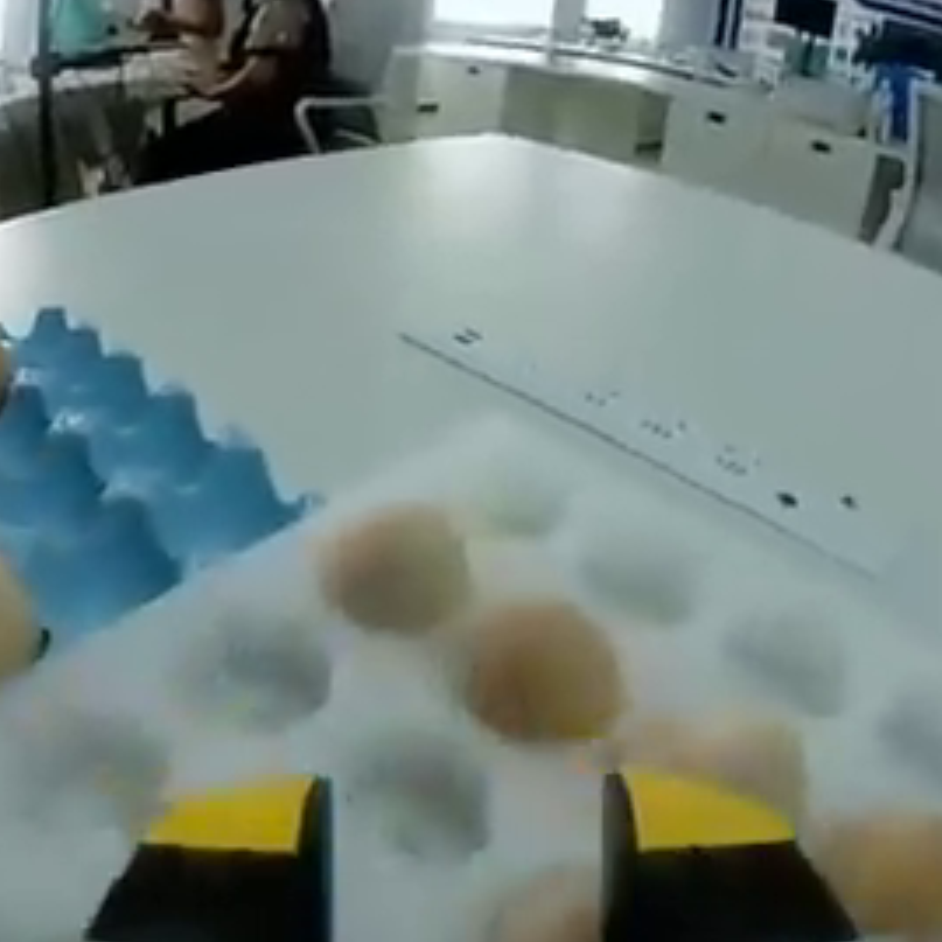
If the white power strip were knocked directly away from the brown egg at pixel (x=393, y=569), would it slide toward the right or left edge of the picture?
right
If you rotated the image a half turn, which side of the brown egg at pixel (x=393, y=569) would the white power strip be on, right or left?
left
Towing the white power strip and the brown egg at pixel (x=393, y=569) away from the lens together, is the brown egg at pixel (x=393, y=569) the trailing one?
yes
